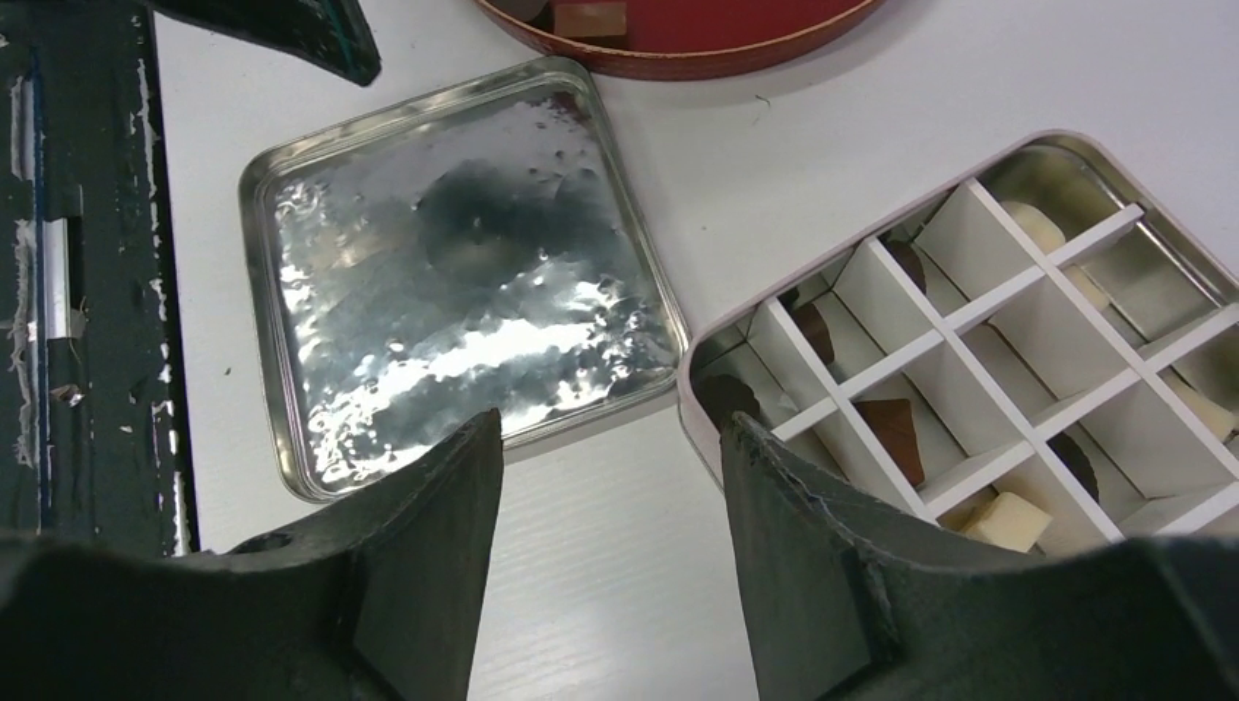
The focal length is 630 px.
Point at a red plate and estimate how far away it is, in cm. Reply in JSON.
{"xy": [699, 40], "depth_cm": 32.6}
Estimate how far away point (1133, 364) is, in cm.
21.0
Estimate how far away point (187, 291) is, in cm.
30.9
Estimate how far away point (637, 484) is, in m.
0.264
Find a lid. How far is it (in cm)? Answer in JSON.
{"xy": [462, 292], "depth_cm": 29.6}
